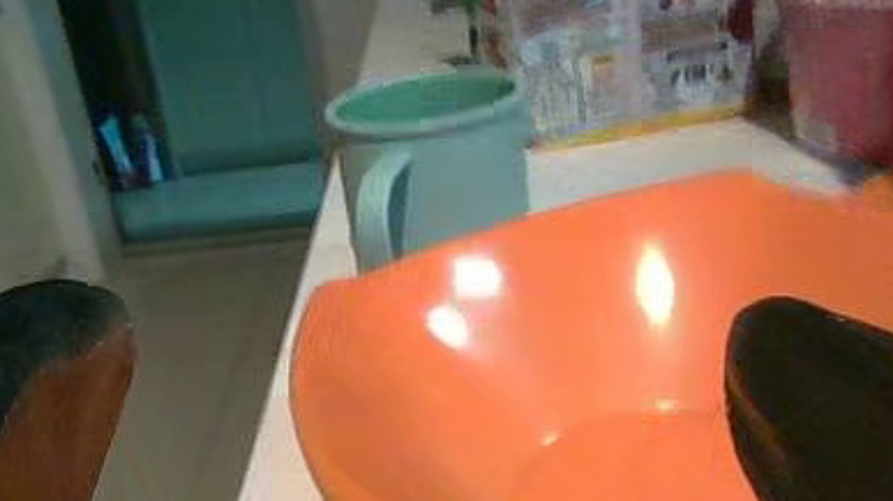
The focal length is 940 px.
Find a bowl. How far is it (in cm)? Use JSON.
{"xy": [508, 400], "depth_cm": 27.6}
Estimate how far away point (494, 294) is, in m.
0.29
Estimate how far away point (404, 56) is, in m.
0.84
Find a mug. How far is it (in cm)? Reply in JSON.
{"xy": [434, 139], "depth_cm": 35.6}
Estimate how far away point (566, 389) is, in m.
0.28
